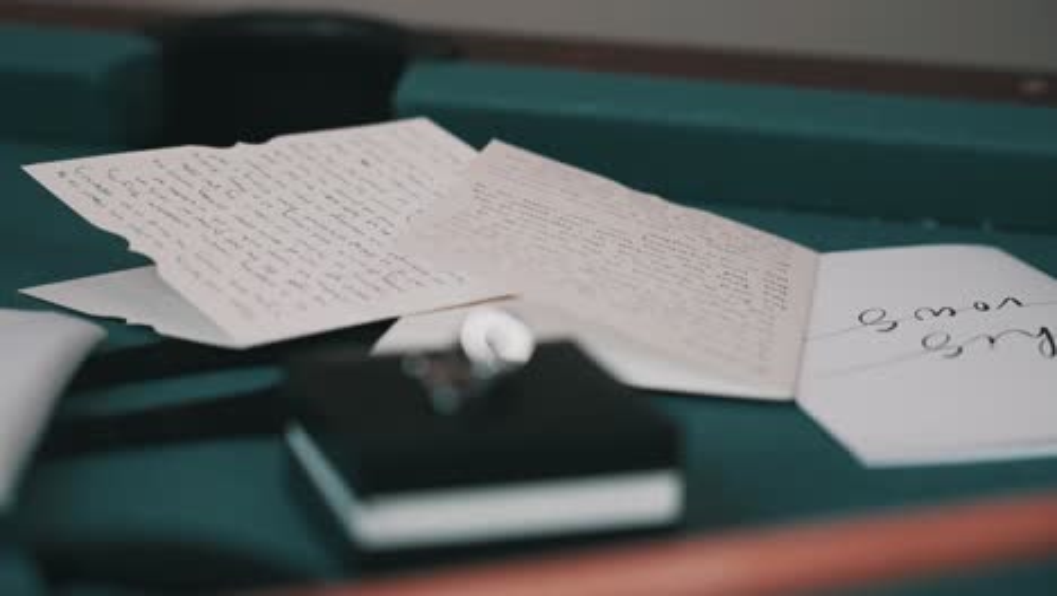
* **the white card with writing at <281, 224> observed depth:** 99.6 cm
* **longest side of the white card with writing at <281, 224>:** 20.0 cm
